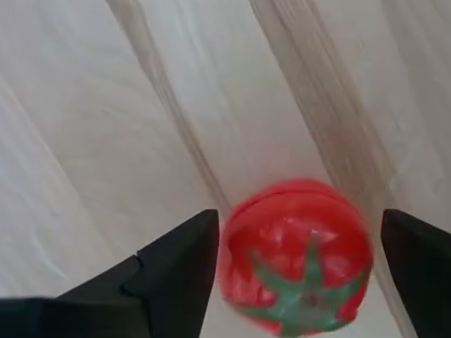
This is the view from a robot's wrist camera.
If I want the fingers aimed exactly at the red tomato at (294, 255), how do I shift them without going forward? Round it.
left: 0 centimetres, then down: 1 centimetre
